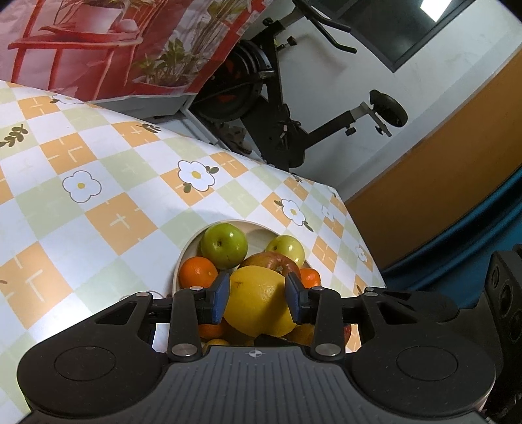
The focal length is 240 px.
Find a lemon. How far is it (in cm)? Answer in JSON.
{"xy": [256, 310], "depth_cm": 14.7}
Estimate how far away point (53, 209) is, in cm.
16.1
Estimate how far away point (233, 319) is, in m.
0.15
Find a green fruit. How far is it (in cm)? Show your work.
Pixel: (223, 245)
Edges: (206, 229), (242, 260)
Apparent size = sqrt((242 - 206)^2 + (260 - 229)^2) = 48 px
Actual size ≈ 4.3 cm
Distance from the camera = focal length * actual size / apparent size = 240 * 4.3 / 48 = 21.5 cm
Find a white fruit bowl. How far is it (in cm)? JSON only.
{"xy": [258, 234], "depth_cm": 28.7}
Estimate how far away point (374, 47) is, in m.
1.03
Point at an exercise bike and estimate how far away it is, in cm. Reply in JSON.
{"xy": [231, 96], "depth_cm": 114.5}
